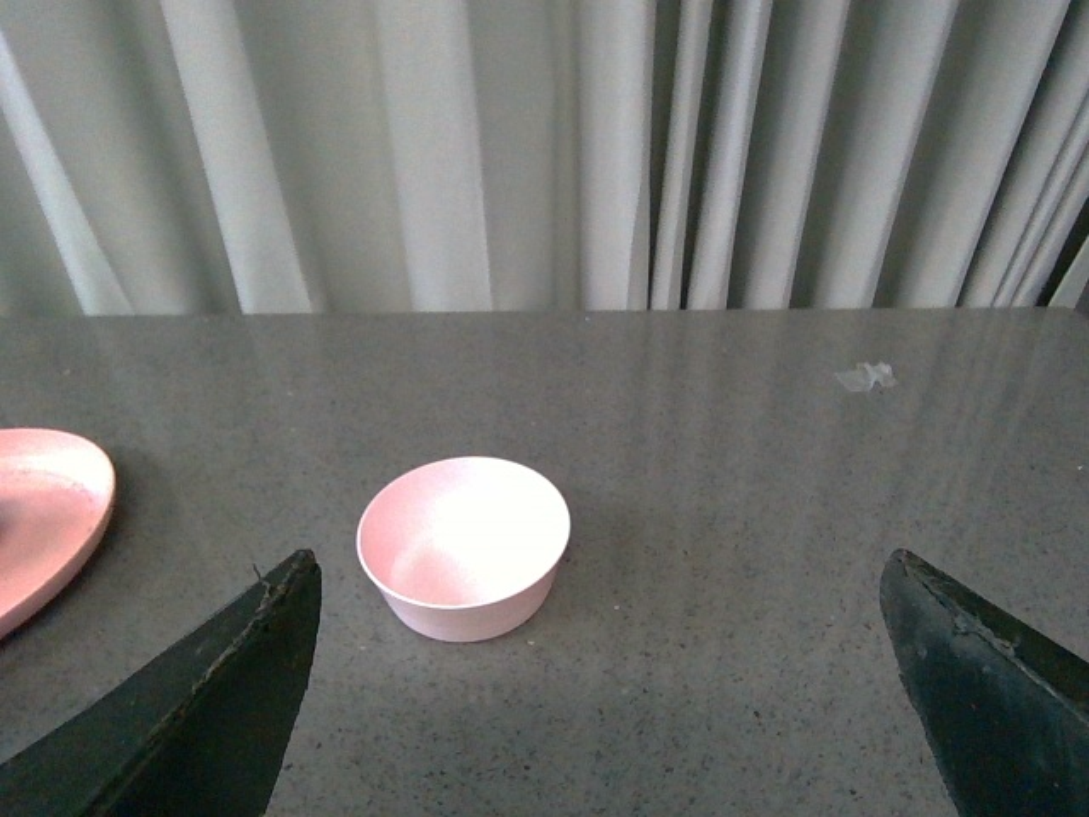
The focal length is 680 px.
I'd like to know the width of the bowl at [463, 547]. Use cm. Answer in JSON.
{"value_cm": 11.6}
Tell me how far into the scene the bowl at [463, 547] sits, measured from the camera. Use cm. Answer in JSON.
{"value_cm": 41.9}
